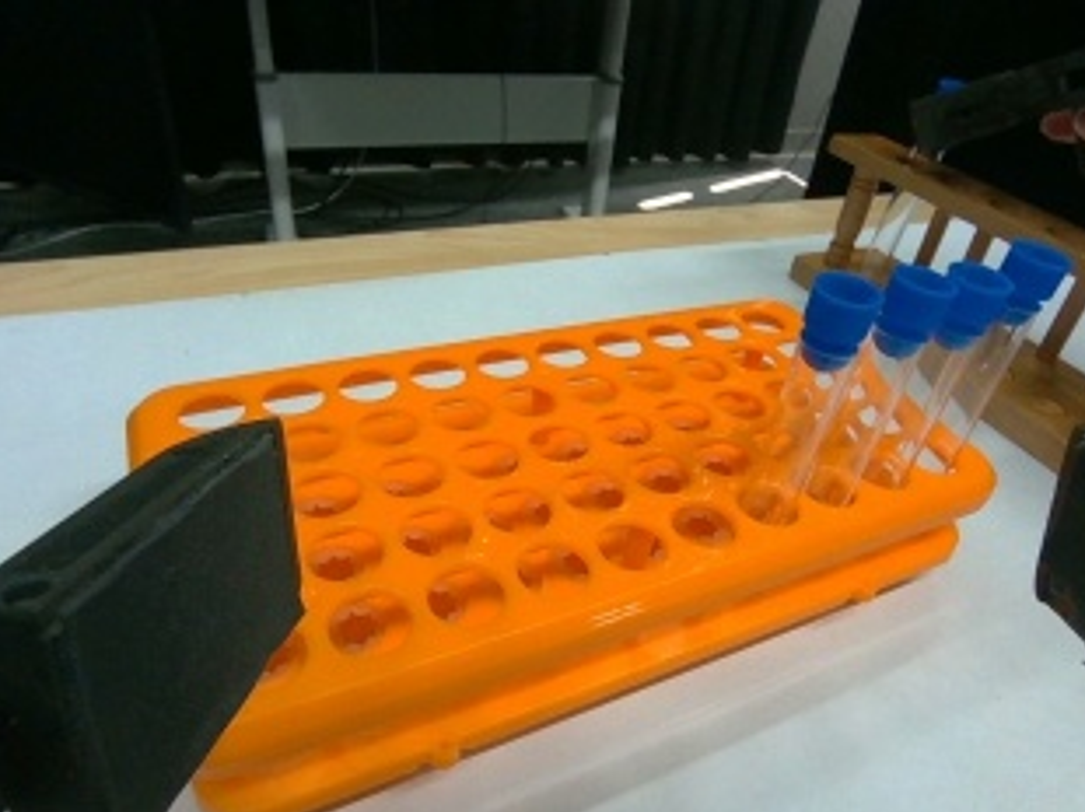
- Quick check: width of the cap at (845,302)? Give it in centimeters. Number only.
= 1.4
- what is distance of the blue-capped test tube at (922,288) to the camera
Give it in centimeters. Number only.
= 18.8
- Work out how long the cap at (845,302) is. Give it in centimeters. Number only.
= 2.3
